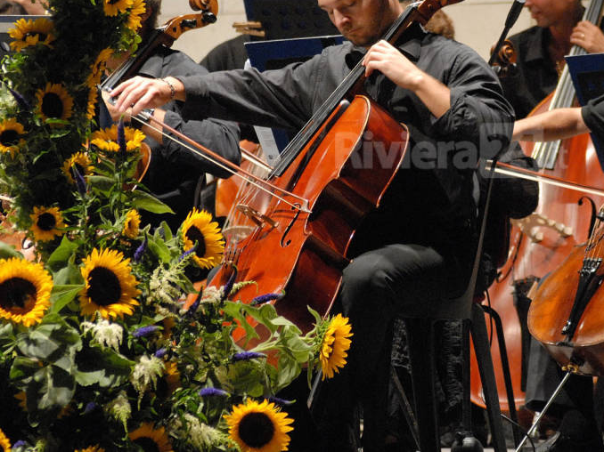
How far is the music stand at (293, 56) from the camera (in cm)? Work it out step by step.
Opposite edges: (337, 35), (270, 163)
True span: about 37.0 cm
Span in pixels = sqrt((337 - 270)^2 + (163 - 35)^2) = 144 px
Focal length: about 3980 px
Depth = focal length * true span / span in pixels = 3980 * 37.0 / 144 = 1022.6 cm
